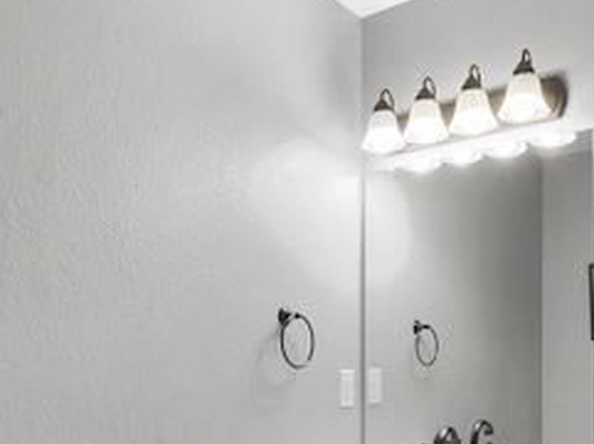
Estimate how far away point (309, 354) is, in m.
2.067
